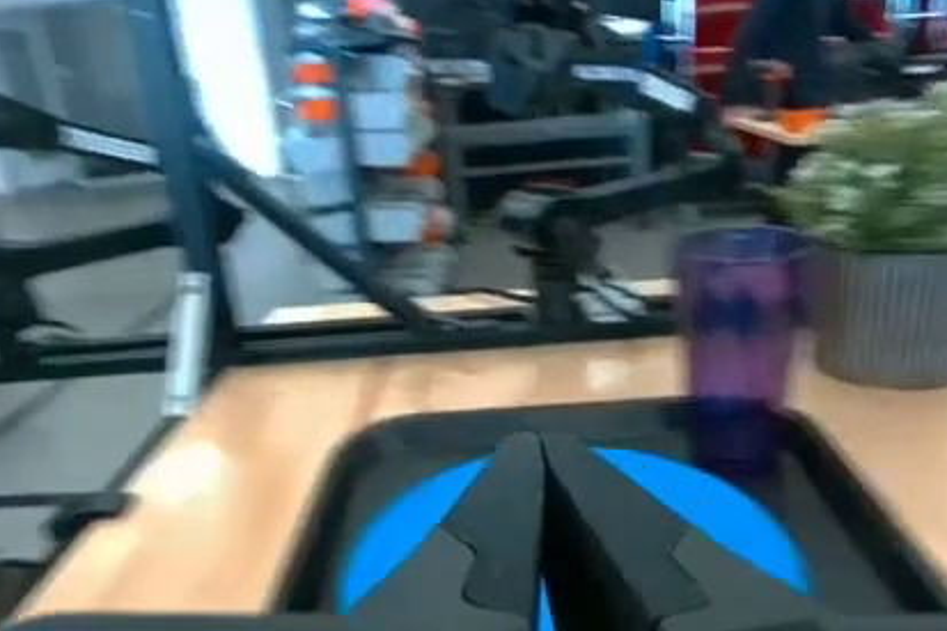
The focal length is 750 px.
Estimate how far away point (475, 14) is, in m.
0.607
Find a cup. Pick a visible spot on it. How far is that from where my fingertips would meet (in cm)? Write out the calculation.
Where the fingertips would meet: pixel (533, 472), depth: about 10.9 cm
Cup: pixel (741, 262), depth: about 46.1 cm
Ahead = object depth - fingertip depth = 46.1 - 10.9 = 35.2 cm
Right of the fingertips: about 16.3 cm
Down from the fingertips: about -6.9 cm
Distance = sqrt(ahead^2 + right^2 + down^2) = sqrt(35.2^2 + 16.3^2 + (-6.9)^2) = 39.4 cm
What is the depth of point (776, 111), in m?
2.588
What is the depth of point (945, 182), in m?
0.524
